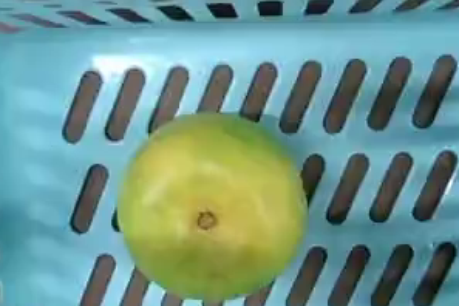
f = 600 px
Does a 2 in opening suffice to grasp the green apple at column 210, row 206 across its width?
Nope.
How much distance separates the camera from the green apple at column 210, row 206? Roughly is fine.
0.24 m.
